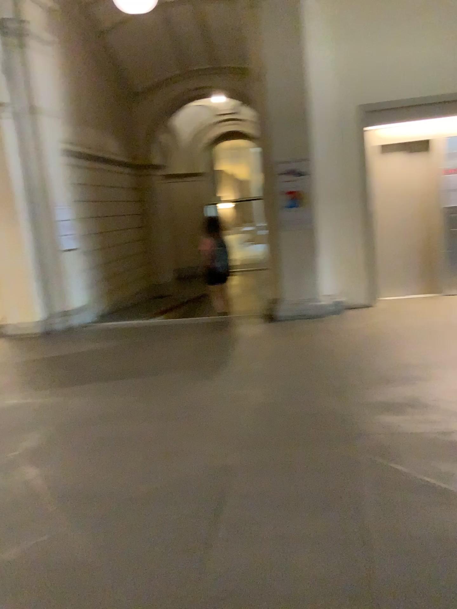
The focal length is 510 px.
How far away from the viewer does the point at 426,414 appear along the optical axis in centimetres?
352

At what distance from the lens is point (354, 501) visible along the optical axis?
8.50ft

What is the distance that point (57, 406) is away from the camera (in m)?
4.42

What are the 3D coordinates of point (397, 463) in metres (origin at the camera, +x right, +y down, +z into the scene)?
(0.98, 0.95, 2.91)

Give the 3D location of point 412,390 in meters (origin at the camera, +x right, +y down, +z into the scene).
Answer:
(1.44, 0.72, 3.96)

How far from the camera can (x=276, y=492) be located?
2748 mm

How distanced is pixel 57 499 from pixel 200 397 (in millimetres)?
1622

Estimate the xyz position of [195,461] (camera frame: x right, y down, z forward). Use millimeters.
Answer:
(-203, 1029, 3182)

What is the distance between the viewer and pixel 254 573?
217 centimetres

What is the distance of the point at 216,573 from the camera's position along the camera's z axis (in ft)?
7.19

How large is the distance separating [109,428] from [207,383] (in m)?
1.11

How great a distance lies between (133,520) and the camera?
2.62m

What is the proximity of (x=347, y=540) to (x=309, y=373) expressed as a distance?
2.31 meters

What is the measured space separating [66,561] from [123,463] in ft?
2.95

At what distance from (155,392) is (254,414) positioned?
3.65 feet

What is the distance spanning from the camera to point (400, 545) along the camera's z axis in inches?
88.7

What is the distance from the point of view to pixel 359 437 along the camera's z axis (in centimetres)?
326
